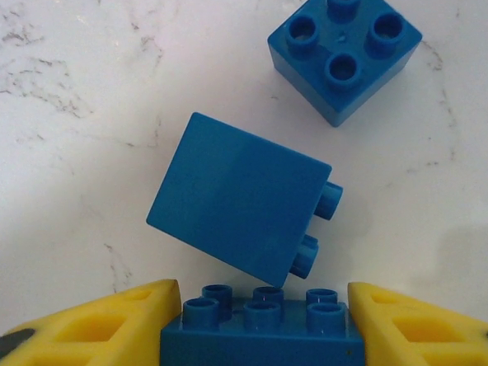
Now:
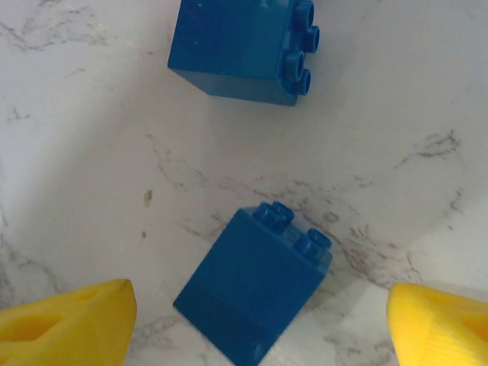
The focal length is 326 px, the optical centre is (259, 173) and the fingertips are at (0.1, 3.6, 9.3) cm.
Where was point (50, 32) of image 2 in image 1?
[10, 78]
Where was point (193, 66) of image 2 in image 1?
[178, 233]
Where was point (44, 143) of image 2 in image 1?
out of view
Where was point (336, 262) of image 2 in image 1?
out of view
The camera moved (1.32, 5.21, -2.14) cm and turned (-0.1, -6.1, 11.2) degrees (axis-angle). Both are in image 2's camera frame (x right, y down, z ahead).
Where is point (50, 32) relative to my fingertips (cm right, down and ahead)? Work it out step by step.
In image 1: (10, 78)
Lens distortion: small
Corrected for the turn = (10, 78) rotated by (0.1, 6.1, -11.2) degrees = (48, 128)
Parallax in y = 128 - 32 = 96 px
Pixels from centre = 128 - 173 = -45 px
Depth = (focal length * move down - pixels from centre * move ahead) / parallax = (326 * 5.21 - (-45) * (-2.14)) / 96 = (1698.46 - 96.3) / 96 = 1602.16 / 96 = 16.7 cm
Right of the camera ≈ -10.9 cm
Down from the camera ≈ -7.3 cm
Offset = (right, down, depth) - fingertips = (-10.9, -7.3, 16.7) - (0.1, 3.6, 9.3) = (-11.0, -10.9, 7.4) cm
Between the fingers? no
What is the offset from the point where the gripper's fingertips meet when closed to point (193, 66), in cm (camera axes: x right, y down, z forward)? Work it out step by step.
In image 1: (178, 233)
Lens distortion: small
Corrected for the turn = (178, 233) rotated by (0.1, 6.1, -11.2) degrees = (227, 242)
Parallax in y = 242 - 66 = 176 px
Pixels from centre = 242 - 173 = 69 px
Depth = (focal length * move down - pixels from centre * move ahead) / parallax = (326 * 5.21 - 69 * (-2.14)) / 176 = (1698.46 - (-147.66)) / 176 = 1846.12 / 176 = 10.5 cm
Right of the camera = (x - centre x) * depth / focal length = (193 - 259) * 10.5 / 326 = -2.1 cm
Down from the camera = (y - centre y) * depth / focal length = (66 - 173) * 10.5 / 326 = -3.4 cm
Offset = (right, down, depth) - fingertips = (-2.1, -3.4, 10.5) - (0.1, 3.6, 9.3) = (-2.2, -7.0, 1.2) cm
Between the fingers? no
